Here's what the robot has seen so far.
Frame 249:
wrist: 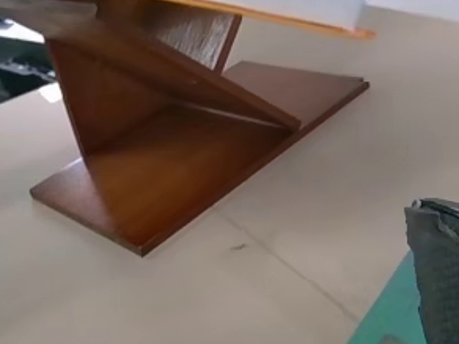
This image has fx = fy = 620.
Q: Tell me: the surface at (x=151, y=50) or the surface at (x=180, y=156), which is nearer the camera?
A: The surface at (x=151, y=50)
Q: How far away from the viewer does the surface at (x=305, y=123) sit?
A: 21.8 inches
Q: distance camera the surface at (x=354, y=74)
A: 25.7 inches
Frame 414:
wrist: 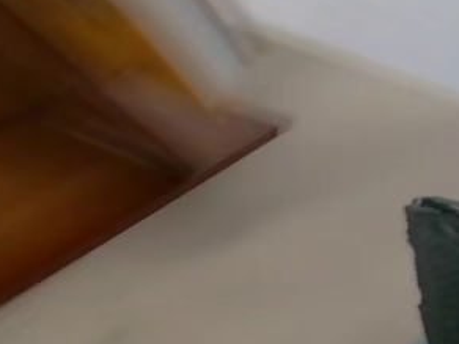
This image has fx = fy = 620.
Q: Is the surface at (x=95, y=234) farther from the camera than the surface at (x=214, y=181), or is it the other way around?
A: The surface at (x=214, y=181)
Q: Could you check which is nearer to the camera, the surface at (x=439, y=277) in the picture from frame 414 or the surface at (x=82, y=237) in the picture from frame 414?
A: The surface at (x=439, y=277) in the picture from frame 414
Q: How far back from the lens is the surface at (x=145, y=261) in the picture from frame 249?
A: 17.4 inches
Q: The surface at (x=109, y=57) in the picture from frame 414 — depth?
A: 11.7 inches
